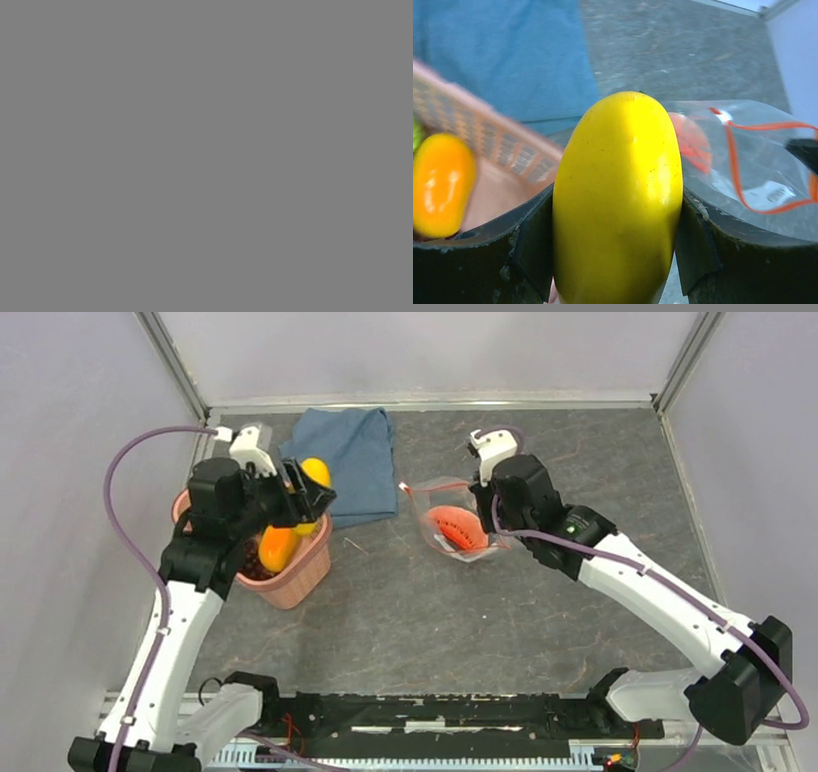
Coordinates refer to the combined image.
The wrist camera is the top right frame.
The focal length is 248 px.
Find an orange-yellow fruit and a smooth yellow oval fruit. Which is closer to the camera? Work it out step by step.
Orange-yellow fruit: pixel (441, 182), depth ≈ 27.7 cm
Smooth yellow oval fruit: pixel (619, 197), depth ≈ 9.0 cm
Comparison: 9.0 < 27.7
Closer: smooth yellow oval fruit
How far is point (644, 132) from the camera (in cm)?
9.9
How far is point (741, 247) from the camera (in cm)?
5.9
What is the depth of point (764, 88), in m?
0.714
